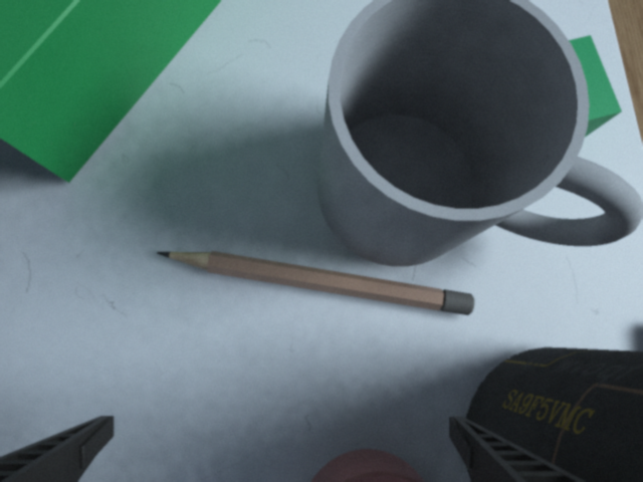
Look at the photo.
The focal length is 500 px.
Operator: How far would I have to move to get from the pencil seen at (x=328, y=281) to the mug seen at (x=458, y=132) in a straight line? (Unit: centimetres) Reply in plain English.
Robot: The distance separating the pencil seen at (x=328, y=281) and the mug seen at (x=458, y=132) is roughly 8.2 cm.
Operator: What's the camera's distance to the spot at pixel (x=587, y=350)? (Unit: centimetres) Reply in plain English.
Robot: From the lens, the spot at pixel (x=587, y=350) is about 16.4 cm away.
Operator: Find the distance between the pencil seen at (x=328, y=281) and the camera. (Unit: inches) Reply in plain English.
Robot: The distance between the lens and the pencil seen at (x=328, y=281) is 7.7 in.
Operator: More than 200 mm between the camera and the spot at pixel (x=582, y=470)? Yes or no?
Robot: No.
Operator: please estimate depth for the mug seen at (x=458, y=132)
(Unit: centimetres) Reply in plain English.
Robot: The estimated depth of the mug seen at (x=458, y=132) from the camera is 20.6 cm.
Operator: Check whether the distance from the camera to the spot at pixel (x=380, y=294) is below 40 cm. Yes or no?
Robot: Yes.
